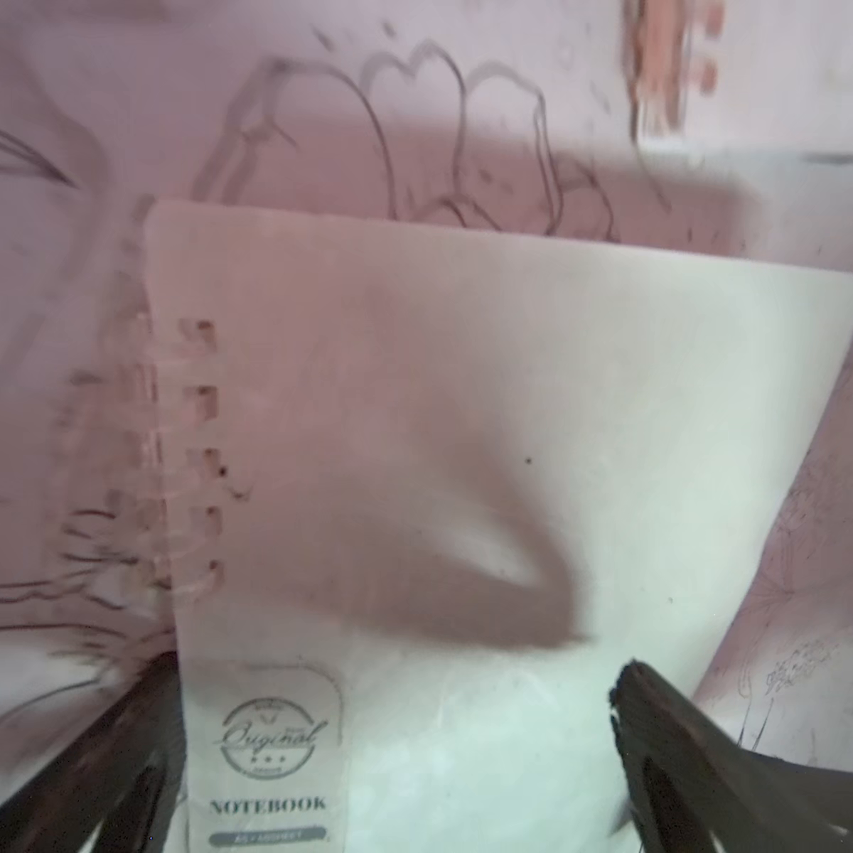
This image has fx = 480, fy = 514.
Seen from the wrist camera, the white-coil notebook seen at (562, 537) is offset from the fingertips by 0.035 m to the right.
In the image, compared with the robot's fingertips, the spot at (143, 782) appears lower.
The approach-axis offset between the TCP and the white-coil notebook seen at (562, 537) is 0.025 m.
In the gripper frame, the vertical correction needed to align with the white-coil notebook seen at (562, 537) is 0.015 m up.
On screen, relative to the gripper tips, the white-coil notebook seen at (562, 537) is higher.
